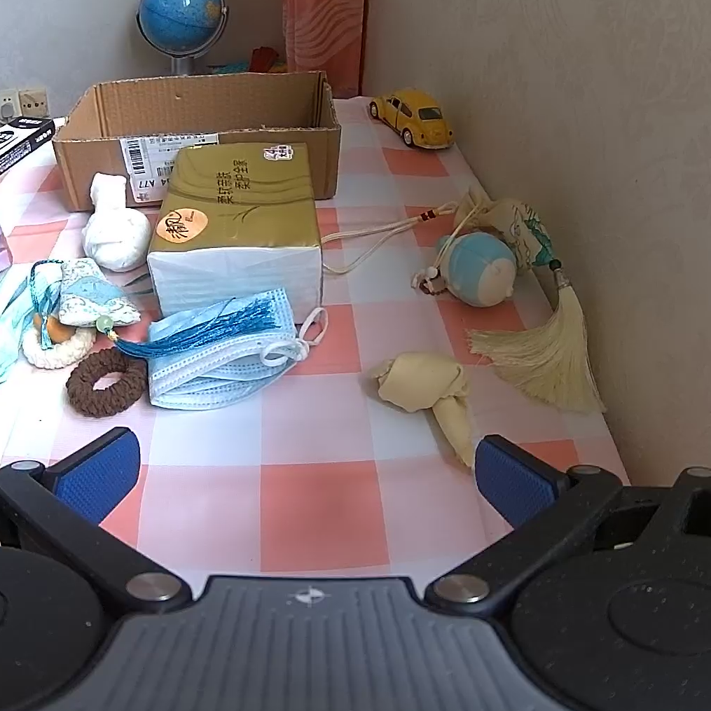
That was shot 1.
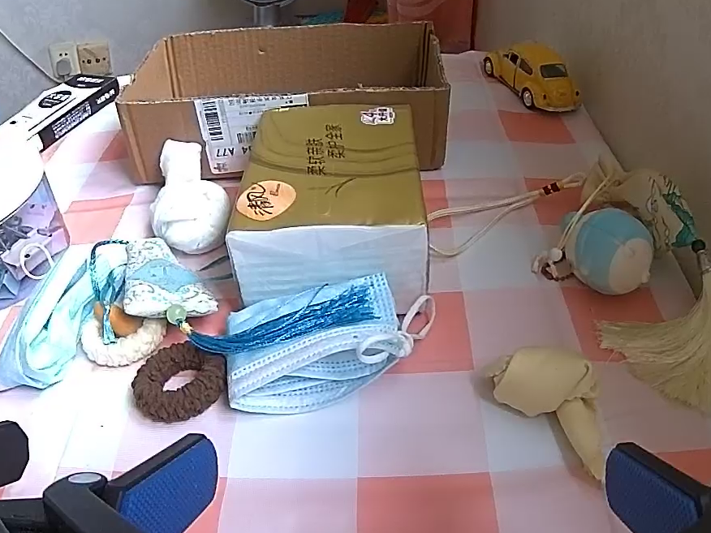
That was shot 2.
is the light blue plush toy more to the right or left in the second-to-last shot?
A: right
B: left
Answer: A
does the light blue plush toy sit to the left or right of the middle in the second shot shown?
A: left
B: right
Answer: B
